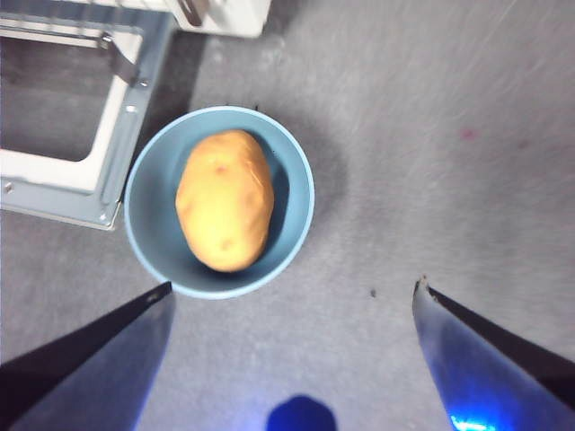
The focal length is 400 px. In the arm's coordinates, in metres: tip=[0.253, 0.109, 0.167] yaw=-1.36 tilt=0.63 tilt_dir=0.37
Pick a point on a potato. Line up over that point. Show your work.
Potato: pixel (225, 197)
Where the gripper would land: (318, 305)
Offset right in the picture: about -0.055 m
Offset up in the picture: about 0.064 m
Picture right, in the arm's axes = (cos(yaw), sin(yaw)) = (cos(-1.36), sin(-1.36)) = (0.209, -0.978)
Picture up, in the arm's axes = (-sin(yaw), cos(yaw)) = (0.978, 0.209)
Move = offset right * picture right + offset up * picture up = -0.055 * (0.209, -0.978) + 0.064 * (0.978, 0.209) = (0.051, 0.067) m
Target = tip + move = (0.253, 0.109) + (0.051, 0.067) = (0.304, 0.176) m
Distance to move = sqrt(0.051^2 + 0.067^2) = 0.084 m
Lined up to begin with (within 0.02 m)? 0.084 >= 0.02, so no
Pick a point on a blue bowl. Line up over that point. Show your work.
Blue bowl: pixel (153, 226)
Where the gripper would land: (318, 305)
Offset right in the picture: about -0.108 m
Offset up in the picture: about 0.050 m
Picture right, in the arm's axes = (cos(yaw), sin(yaw)) = (cos(-1.36), sin(-1.36)) = (0.209, -0.978)
Picture up, in the arm's axes = (-sin(yaw), cos(yaw)) = (0.978, 0.209)
Move = offset right * picture right + offset up * picture up = -0.108 * (0.209, -0.978) + 0.050 * (0.978, 0.209) = (0.026, 0.116) m
Target = tip + move = (0.253, 0.109) + (0.026, 0.116) = (0.279, 0.225) m
Distance to move = sqrt(0.026^2 + 0.116^2) = 0.119 m
Lined up to begin with (within 0.02 m)? 0.119 >= 0.02, so no
